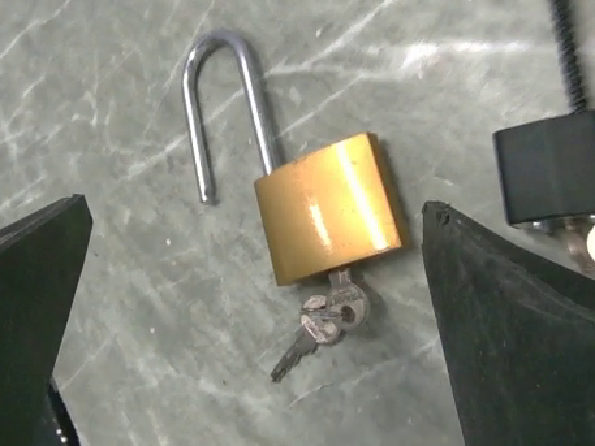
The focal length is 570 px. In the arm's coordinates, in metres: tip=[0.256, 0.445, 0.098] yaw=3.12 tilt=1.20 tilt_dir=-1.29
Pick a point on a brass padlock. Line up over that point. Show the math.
Brass padlock: pixel (326, 195)
Going straight down, the gripper lands at: (374, 228)
Offset right in the image: about -0.017 m
Offset up in the image: about 0.013 m
Image right, in the arm's axes = (cos(yaw), sin(yaw)) = (cos(3.12), sin(3.12)) = (-1.000, 0.022)
Image up, in the arm's axes = (-sin(yaw), cos(yaw)) = (-0.022, -1.000)
Move = offset right * image right + offset up * image up = -0.017 * (-1.000, 0.022) + 0.013 * (-0.022, -1.000) = (0.017, -0.013) m
New position = tip + move = (0.256, 0.445) + (0.017, -0.013) = (0.273, 0.432) m
Distance to move = sqrt(0.017^2 + (-0.013)^2) = 0.021 m
Lined up before moving (within 0.02 m)? 0.021 >= 0.02, so no
